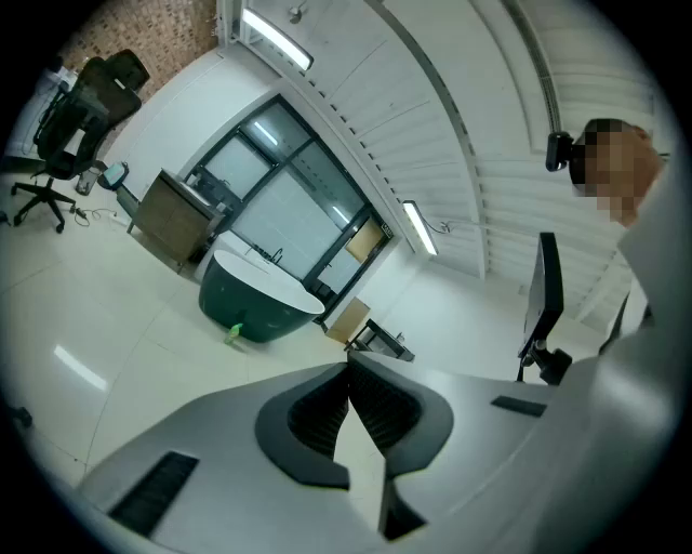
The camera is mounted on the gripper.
Determine the distance from pixel (x=212, y=279) to pixel (x=345, y=329). I need it in m. 2.59
Which one is closer to the lens, pixel (x=212, y=279) or pixel (x=491, y=250), in this image? pixel (x=212, y=279)
What is the depth value of pixel (x=280, y=326), in m? 1.35
Can you tell me whether pixel (x=345, y=329) or pixel (x=431, y=186) is closer to the camera? pixel (x=431, y=186)
Give the depth of pixel (x=349, y=303) relative to the camera. I need it in m. 3.06
Determine the distance from pixel (x=491, y=250) to pixel (x=431, y=186). I need it in m. 1.31
